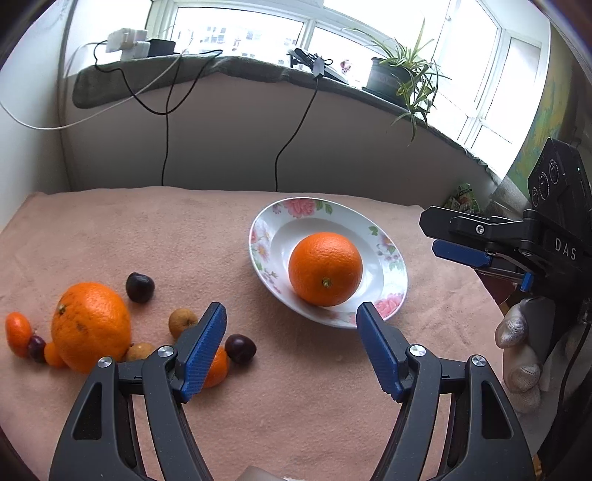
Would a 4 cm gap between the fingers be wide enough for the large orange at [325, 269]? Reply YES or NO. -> NO
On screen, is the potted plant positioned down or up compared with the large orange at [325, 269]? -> up
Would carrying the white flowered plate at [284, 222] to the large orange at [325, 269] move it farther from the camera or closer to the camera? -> closer
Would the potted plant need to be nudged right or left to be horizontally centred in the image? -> left
